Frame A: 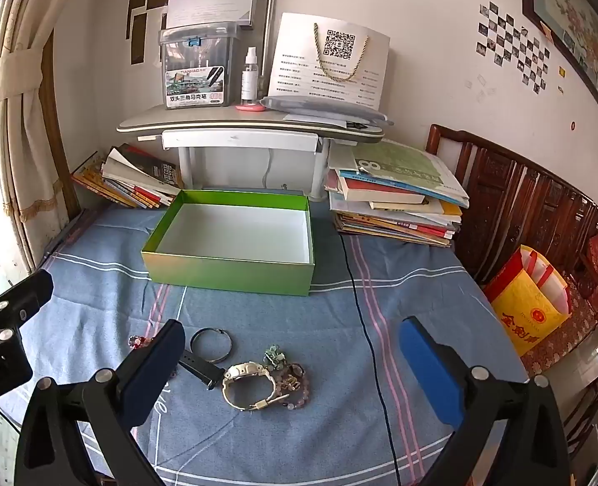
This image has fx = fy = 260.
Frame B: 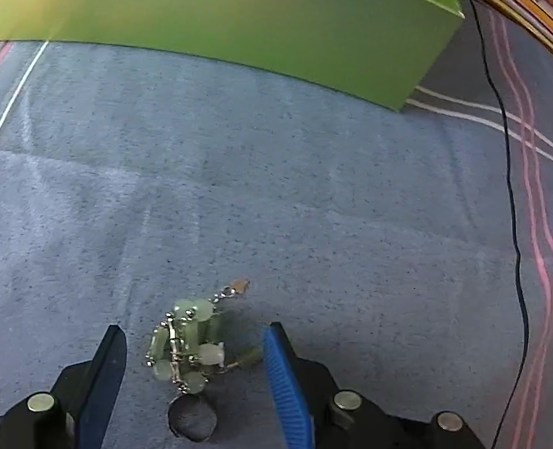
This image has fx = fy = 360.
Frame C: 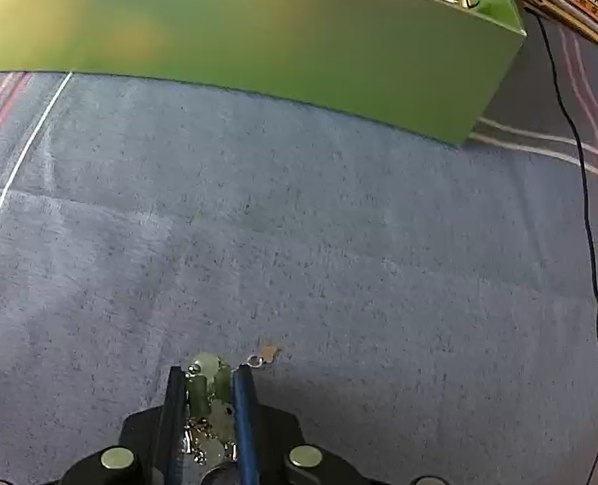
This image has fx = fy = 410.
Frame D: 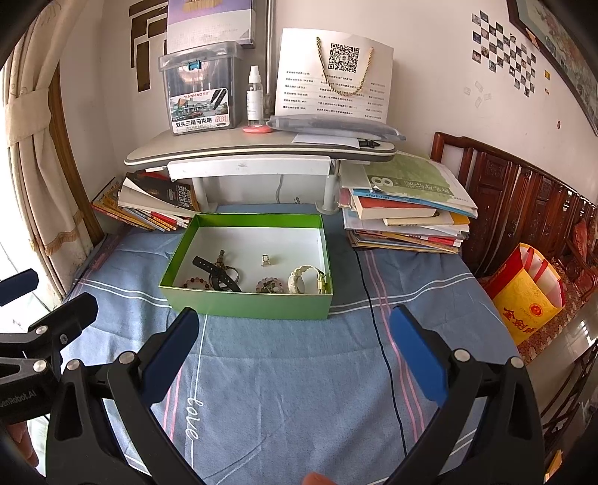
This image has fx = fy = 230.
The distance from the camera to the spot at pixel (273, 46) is 38 cm.
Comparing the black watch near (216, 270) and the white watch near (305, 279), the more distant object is the white watch.
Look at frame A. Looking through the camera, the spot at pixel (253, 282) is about 39 cm away.
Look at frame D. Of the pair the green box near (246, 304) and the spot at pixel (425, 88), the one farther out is the spot at pixel (425, 88).
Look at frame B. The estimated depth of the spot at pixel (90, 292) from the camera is 13 cm.
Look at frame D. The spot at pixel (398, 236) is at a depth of 48 cm.
